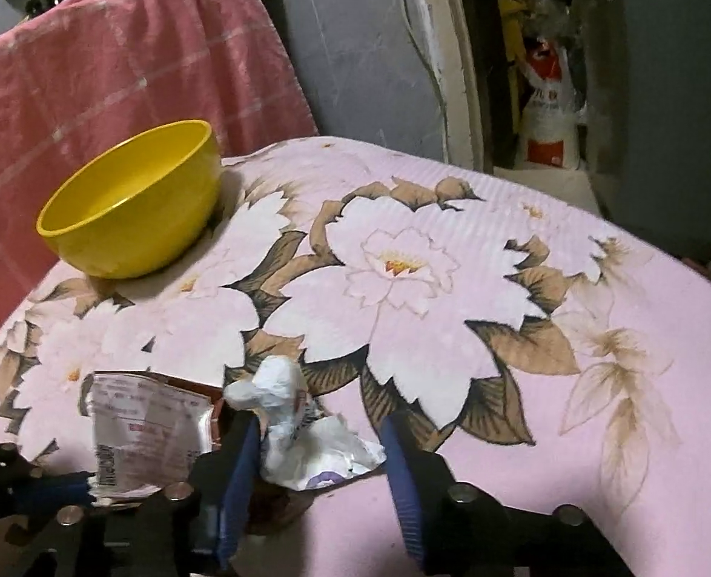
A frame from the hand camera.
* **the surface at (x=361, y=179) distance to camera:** 203 mm
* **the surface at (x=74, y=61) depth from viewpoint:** 219 mm
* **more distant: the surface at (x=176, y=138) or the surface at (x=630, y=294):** the surface at (x=176, y=138)
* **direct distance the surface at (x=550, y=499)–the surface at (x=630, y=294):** 95 mm
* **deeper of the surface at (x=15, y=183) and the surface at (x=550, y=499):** the surface at (x=15, y=183)
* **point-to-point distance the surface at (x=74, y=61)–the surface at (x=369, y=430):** 377 mm
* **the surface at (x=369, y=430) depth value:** 119 mm
